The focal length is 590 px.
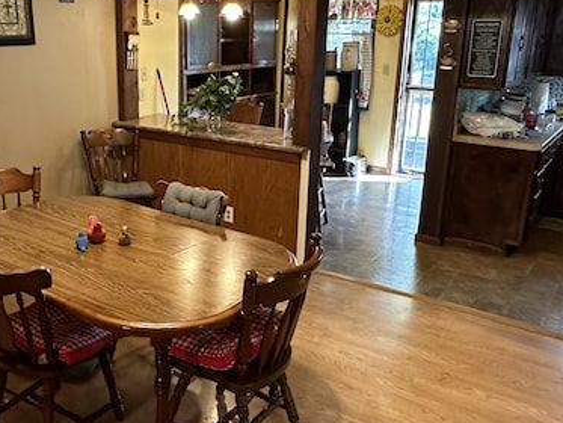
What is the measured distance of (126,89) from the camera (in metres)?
4.87

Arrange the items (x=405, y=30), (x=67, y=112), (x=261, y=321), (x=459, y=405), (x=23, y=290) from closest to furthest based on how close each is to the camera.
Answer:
1. (x=23, y=290)
2. (x=261, y=321)
3. (x=459, y=405)
4. (x=67, y=112)
5. (x=405, y=30)

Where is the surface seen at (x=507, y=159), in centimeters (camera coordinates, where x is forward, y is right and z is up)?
(477, 173, 41)

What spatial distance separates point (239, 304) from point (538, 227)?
435cm

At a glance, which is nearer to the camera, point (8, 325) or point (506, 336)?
point (8, 325)

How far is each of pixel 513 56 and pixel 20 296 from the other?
4.10 metres

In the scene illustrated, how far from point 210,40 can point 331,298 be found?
3.48 m

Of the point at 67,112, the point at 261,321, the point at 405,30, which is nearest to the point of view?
the point at 261,321

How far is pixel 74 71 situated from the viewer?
4.48 meters

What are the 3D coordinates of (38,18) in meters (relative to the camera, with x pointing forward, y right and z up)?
(4.13, -1.80, 1.43)

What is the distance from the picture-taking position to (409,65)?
7.15 meters

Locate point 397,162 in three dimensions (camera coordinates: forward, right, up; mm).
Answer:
(7483, 1420, 615)

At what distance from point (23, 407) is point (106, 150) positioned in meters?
2.34

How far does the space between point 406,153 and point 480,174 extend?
103 inches

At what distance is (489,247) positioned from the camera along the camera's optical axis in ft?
16.3

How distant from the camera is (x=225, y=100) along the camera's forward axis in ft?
14.5

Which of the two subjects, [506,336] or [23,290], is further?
[506,336]

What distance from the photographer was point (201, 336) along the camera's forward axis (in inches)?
92.6

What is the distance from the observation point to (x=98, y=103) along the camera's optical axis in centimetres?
475

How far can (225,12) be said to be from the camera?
6.38 metres

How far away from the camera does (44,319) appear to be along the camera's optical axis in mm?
2057

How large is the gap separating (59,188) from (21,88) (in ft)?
2.86

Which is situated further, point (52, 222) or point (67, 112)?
point (67, 112)
